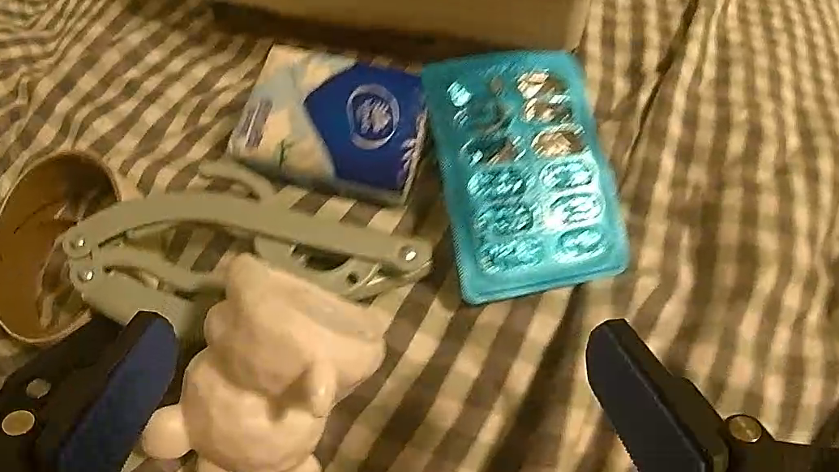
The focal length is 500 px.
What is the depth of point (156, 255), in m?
0.16
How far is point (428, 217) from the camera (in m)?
0.19
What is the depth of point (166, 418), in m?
0.12
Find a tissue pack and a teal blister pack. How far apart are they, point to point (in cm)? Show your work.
Tissue pack: at (327, 122), depth ≈ 18.9 cm
Teal blister pack: at (529, 188), depth ≈ 18.0 cm
Difference across the image ≈ 7.9 cm
Depth difference = 18.9 − 18.0 = 0.9 cm
Straight-line distance = √(difference across the image² + depth difference²) = √(7.9² + 0.9²) = 8.0 cm
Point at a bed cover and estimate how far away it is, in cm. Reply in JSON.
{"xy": [795, 45], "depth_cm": 24.2}
